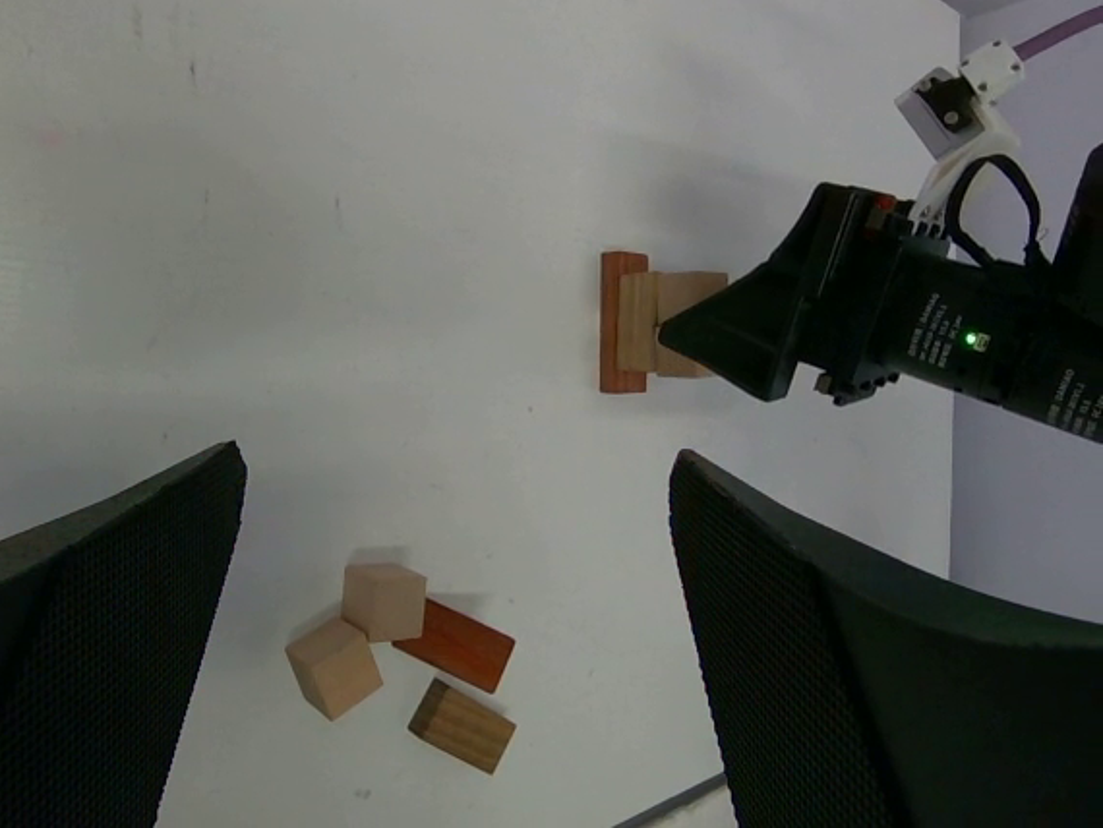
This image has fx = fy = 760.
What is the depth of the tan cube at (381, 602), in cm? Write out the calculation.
Actual size: about 4.0 cm
Endpoints: (343, 602), (424, 602)
Size in pixels = 424 - 343 = 81 px
Distance from the camera = focal length * actual size / size in pixels = 760 * 4.0 / 81 = 37.5 cm
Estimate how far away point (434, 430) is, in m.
0.410
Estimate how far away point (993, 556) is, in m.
0.811
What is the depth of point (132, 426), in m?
0.319
